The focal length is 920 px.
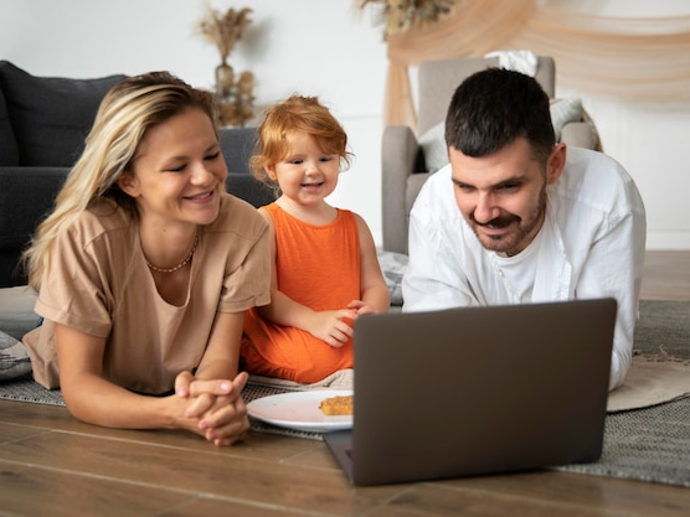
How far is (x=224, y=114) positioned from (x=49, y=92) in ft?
7.71

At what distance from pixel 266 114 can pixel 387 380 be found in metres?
1.18

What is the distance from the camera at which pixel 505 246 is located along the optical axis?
1.63 m

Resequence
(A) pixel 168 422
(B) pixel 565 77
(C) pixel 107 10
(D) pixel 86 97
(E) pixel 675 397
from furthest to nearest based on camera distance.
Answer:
(C) pixel 107 10 → (B) pixel 565 77 → (D) pixel 86 97 → (E) pixel 675 397 → (A) pixel 168 422

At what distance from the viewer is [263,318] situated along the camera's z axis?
2121mm

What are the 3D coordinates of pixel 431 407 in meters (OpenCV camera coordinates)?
(0.11, 0.20, 1.22)

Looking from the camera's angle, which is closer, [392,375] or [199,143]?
[392,375]

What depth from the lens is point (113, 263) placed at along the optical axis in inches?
66.2

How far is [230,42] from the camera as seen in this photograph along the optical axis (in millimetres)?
6176

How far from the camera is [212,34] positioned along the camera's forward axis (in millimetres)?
6176

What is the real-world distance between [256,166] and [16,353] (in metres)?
0.70

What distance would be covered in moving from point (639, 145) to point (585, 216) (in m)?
3.73

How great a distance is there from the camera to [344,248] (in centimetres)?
217

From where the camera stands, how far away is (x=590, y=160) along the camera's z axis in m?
1.76

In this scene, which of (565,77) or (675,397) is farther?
(565,77)

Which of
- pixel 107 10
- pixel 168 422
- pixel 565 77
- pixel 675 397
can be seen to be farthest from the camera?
pixel 107 10

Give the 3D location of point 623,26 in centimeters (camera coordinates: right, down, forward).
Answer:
(151, -125, 496)

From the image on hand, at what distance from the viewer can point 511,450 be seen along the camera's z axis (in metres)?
1.28

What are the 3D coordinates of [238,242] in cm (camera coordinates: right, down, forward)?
(-21, -3, 180)

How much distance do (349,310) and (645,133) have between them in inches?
145

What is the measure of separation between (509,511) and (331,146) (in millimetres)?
1167

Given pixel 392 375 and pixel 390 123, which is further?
pixel 390 123

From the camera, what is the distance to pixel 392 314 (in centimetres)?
117
